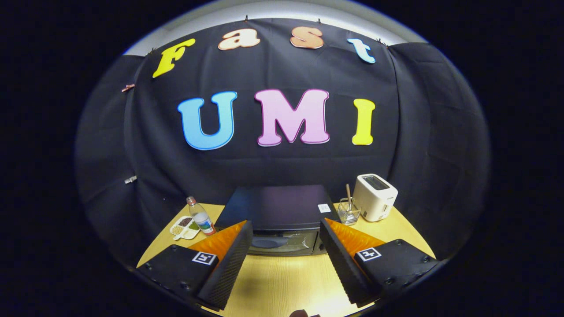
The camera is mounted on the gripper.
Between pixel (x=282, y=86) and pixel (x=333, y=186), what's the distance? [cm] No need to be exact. 71 cm.
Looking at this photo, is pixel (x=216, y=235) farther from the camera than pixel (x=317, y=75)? No.
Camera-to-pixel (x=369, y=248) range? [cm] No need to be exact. 7 cm.
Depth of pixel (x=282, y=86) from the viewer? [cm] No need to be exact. 65 cm.
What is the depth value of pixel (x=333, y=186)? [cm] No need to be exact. 83 cm.
